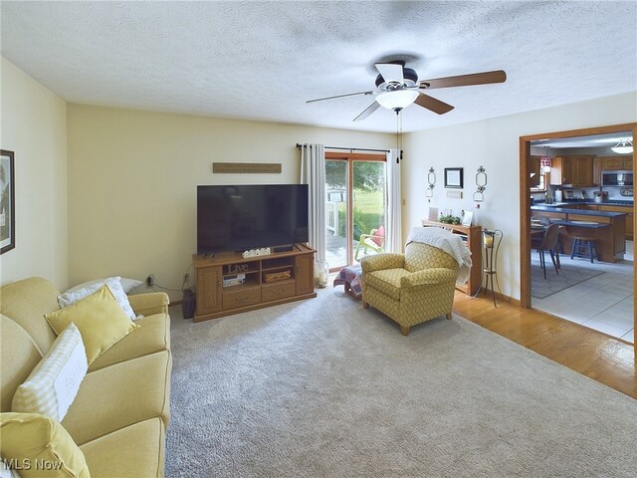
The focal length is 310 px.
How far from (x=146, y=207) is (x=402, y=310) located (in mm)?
3165

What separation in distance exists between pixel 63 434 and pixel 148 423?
39 cm

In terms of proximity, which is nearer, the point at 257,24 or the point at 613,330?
the point at 257,24

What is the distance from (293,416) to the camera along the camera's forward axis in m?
2.08

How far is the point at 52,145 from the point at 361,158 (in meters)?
4.07

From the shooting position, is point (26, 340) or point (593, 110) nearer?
point (26, 340)

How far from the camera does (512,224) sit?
3.98 m

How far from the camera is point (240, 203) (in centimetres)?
383

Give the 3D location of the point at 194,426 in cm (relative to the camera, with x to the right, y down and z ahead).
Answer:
(-79, 120, 199)

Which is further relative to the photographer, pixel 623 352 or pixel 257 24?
pixel 623 352

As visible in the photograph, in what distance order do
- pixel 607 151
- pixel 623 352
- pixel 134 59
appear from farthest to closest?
pixel 607 151 > pixel 623 352 > pixel 134 59

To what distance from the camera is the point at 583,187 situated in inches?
320

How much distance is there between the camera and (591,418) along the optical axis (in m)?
2.03

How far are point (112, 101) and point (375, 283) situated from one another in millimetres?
3401

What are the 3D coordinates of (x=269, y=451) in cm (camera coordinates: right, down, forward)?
(-29, 123, 180)

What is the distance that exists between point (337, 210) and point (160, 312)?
11.0ft

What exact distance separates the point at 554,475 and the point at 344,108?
350cm

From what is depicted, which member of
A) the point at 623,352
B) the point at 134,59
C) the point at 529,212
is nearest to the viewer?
the point at 134,59

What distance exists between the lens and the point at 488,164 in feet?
13.7

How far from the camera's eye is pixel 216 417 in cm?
207

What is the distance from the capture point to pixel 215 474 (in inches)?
65.3

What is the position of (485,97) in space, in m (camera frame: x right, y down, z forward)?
(1.68, -1.43, 3.13)

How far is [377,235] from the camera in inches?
221
